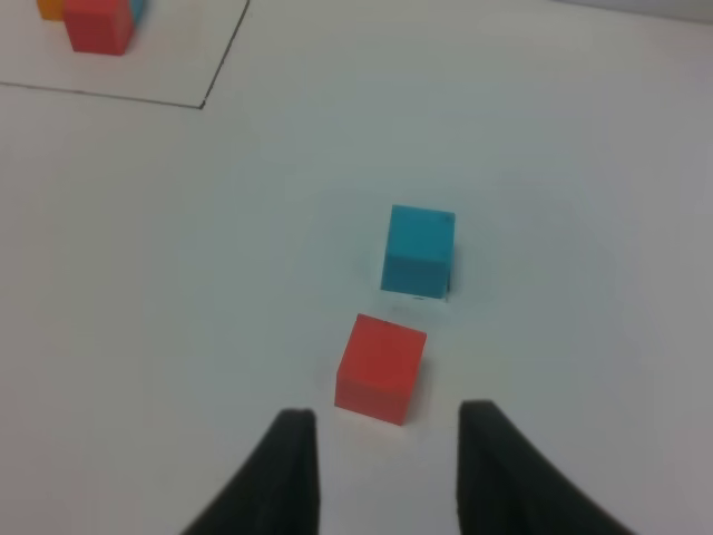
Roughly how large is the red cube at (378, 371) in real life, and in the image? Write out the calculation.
Real size ≈ 5.4 cm
Opposite edges: (366, 415), (392, 323)
Size in the image = sqrt((392 - 366)^2 + (415 - 323)^2) = 96 px
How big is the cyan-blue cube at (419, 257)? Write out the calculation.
Real size ≈ 5.5 cm
Opposite edges: (414, 294), (426, 209)
Size in the image = sqrt((426 - 414)^2 + (294 - 209)^2) = 86 px
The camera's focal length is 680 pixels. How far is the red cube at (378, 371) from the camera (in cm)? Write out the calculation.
Depth = focal length * real size / size in the image = 680 * 5.4 / 96 = 38.3 cm
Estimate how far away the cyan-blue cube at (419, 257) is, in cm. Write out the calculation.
Depth = focal length * real size / size in the image = 680 * 5.5 / 86 = 43.5 cm
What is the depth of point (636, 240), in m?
0.485
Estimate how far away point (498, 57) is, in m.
0.606
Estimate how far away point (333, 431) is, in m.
0.377
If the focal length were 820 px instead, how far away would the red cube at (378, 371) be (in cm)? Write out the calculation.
Depth = focal length * real size / size in the image = 820 * 5.4 / 96 = 46.1 cm
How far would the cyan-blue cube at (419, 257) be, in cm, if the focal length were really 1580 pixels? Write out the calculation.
Depth = focal length * real size / size in the image = 1580 * 5.5 / 86 = 101.0 cm
